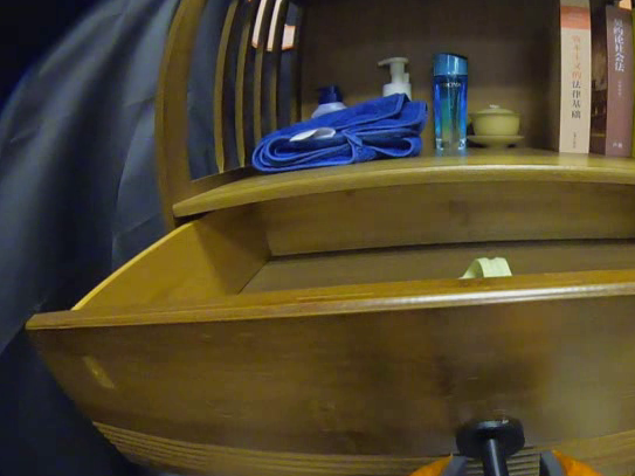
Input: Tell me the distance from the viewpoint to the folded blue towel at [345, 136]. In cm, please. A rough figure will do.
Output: roughly 38 centimetres
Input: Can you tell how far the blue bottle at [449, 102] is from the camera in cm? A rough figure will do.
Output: roughly 52 centimetres
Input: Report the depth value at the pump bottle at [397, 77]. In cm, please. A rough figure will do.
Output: roughly 55 centimetres
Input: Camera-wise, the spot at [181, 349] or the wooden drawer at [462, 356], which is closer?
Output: the wooden drawer at [462, 356]
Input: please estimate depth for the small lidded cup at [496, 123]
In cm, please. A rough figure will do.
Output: roughly 47 centimetres
